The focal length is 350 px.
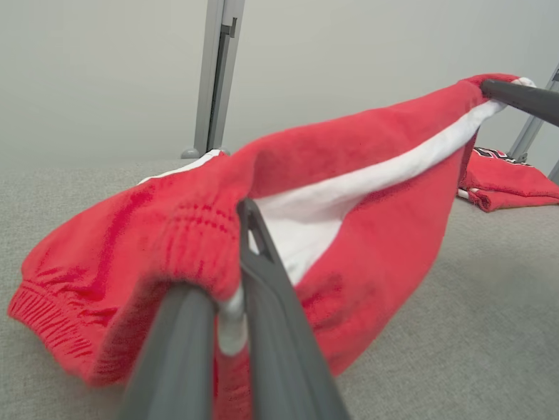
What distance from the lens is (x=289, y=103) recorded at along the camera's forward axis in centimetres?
76.9

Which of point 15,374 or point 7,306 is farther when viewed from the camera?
point 7,306

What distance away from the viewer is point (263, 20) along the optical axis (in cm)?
63.8

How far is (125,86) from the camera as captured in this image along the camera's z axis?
59.1 centimetres

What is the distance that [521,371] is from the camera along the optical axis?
250 millimetres

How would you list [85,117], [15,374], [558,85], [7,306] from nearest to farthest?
[15,374] < [7,306] < [85,117] < [558,85]

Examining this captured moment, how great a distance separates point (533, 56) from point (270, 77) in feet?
2.729

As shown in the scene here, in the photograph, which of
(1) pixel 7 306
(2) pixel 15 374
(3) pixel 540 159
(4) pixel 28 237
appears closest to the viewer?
(2) pixel 15 374

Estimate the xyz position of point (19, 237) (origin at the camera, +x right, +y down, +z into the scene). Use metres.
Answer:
(-0.195, 0.022, 0.243)

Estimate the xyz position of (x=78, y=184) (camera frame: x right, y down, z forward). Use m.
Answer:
(-0.199, -0.024, 0.326)

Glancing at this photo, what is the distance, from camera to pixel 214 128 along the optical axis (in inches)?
28.70

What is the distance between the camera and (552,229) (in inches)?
17.20

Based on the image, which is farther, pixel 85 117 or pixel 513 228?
pixel 85 117

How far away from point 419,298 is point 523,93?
0.159 meters

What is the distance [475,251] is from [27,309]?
36.4cm

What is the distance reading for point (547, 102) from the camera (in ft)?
0.778

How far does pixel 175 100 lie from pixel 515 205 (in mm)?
561

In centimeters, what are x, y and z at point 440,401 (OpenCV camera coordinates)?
(9.2, 11.0, 21.8)

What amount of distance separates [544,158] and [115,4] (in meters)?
1.510

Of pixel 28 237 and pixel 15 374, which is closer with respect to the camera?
pixel 15 374

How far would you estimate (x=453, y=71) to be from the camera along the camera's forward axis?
3.060 feet

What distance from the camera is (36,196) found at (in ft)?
0.965

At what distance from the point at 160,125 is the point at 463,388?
0.618 m
